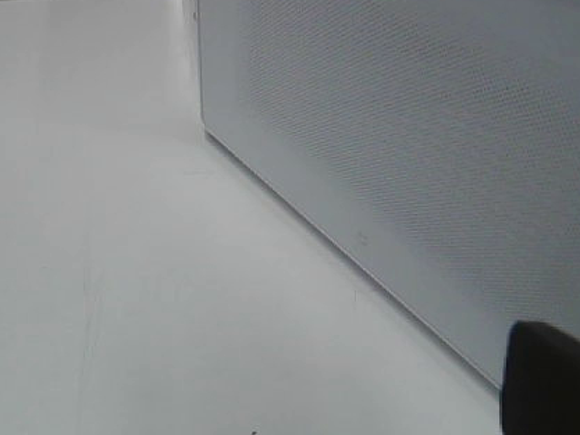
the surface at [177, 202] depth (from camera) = 48.9 centimeters
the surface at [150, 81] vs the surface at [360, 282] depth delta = 12.7 centimeters
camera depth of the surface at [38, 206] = 47.8 centimeters
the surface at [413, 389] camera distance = 40.4 centimeters
